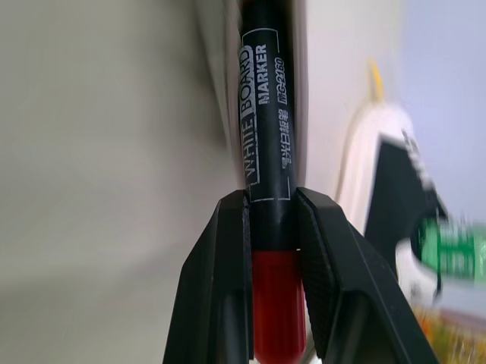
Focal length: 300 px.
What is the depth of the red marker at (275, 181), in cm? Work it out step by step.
Actual size ≈ 1.5 cm
Endpoints: (245, 183), (293, 180)
Size in the image = √((293 − 245)² + (183 − 180)²) = 48 px
Depth = focal length × actual size ÷ size in the image = 300 × 1.5 ÷ 48 = 9.4 cm
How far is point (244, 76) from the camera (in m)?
0.10
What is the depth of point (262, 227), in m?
0.09
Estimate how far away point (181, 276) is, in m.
0.06
